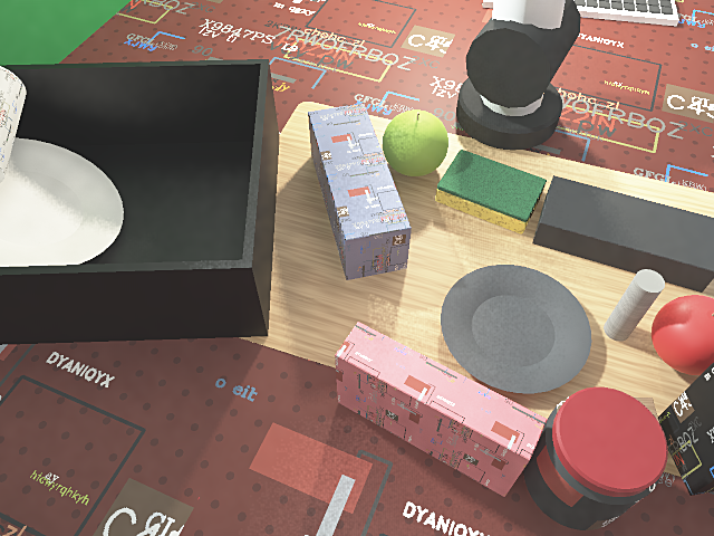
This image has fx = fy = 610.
camera to point (212, 266) distance pls
Use a full sentence. From where the picture was taken, point (212, 266) is about 531 millimeters away.
Tell me if point (510, 63) is beyond 300 millimeters from the camera. Yes.
Give me the range from the camera to point (191, 45). Use a full sentence. Point (191, 45) is at a depth of 927 millimeters.
ok so point (408, 369) and point (560, 61), which one is further away from the camera in this shot
Use a full sentence. Of the two, point (408, 369) and point (560, 61), the farther is point (560, 61).
Please tell me the depth of point (90, 175) as seen from the camera. Use a full sentence. In camera coordinates, point (90, 175) has a depth of 732 millimeters.
distance camera point (11, 476)
Use a full sentence. Point (11, 476) is at a depth of 544 millimeters.
What is the distance between point (212, 266) and point (560, 61), measured point to point? Use a full sentence. Point (212, 266) and point (560, 61) are 470 millimeters apart.
